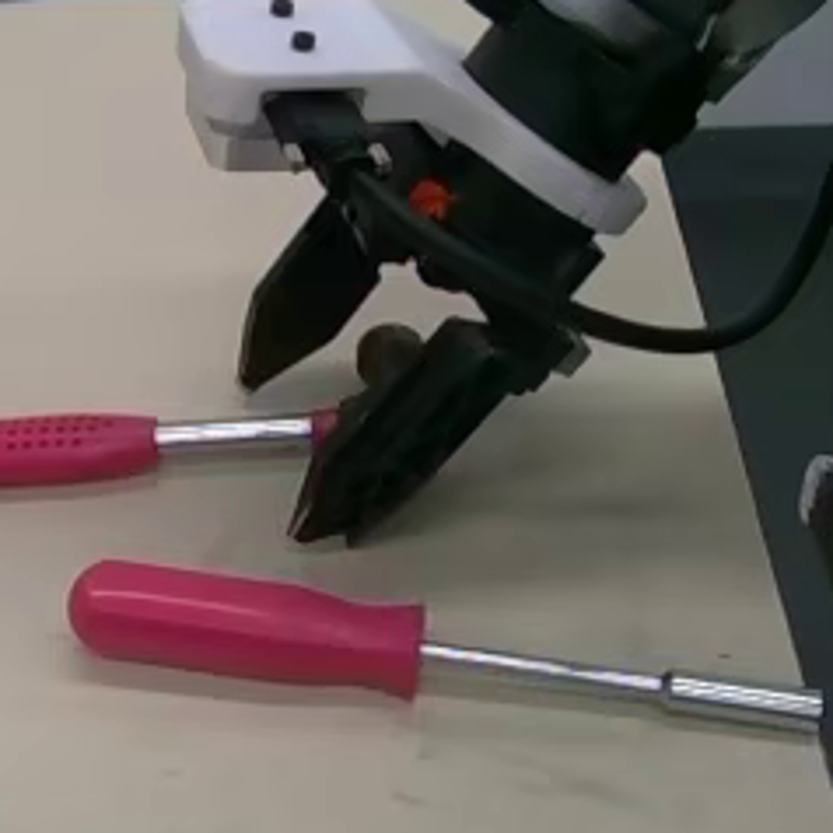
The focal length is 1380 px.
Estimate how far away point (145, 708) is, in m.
0.32
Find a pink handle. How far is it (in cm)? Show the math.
Pixel: (155, 614)
Opposite edges: (72, 602), (417, 655)
Size in the image = √((417 − 72)² + (655 − 602)²) = 349 px
True size ≈ 8.2 cm
Depth = focal length × true size ÷ size in the image = 1380 × 8.2 ÷ 349 = 32.4 cm
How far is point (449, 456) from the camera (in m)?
0.34
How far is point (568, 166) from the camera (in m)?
0.31
